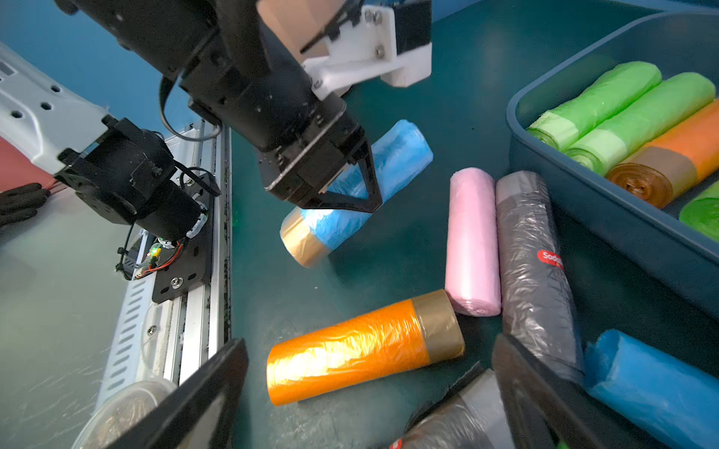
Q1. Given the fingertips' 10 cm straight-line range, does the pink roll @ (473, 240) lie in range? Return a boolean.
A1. False

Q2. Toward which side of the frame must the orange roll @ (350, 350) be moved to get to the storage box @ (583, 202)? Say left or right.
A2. Right.

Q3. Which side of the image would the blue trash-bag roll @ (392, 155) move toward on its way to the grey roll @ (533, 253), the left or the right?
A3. Right.

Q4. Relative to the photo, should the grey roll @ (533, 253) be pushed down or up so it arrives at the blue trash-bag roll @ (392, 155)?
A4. Up.

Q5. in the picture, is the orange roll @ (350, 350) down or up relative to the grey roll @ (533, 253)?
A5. Down.

